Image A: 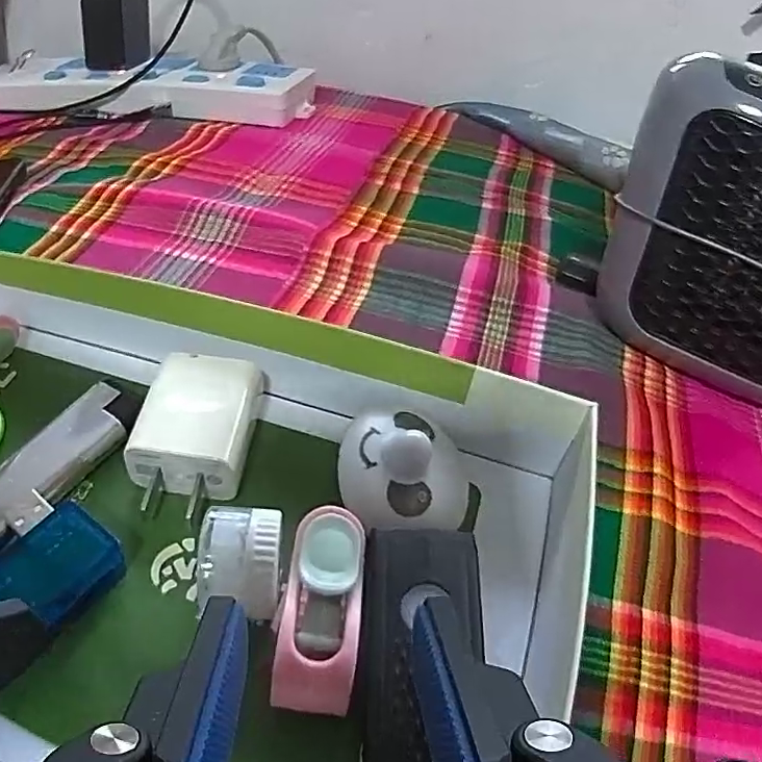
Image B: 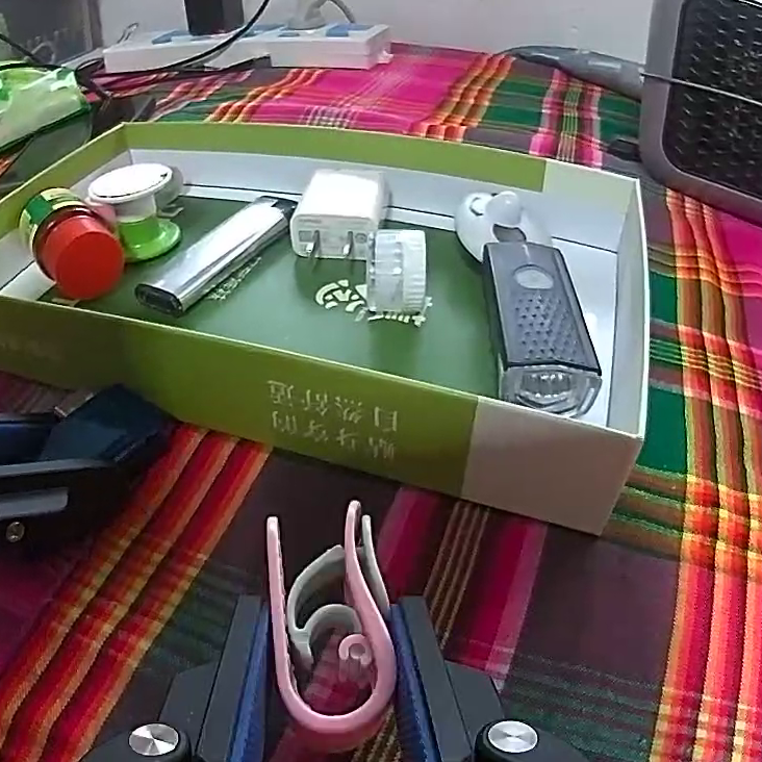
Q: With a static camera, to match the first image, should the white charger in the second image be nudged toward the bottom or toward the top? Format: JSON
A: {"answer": "toward the bottom"}
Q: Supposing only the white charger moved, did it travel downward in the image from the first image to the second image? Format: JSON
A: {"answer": "no"}
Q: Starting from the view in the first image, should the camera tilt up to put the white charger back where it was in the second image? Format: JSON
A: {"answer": "no"}
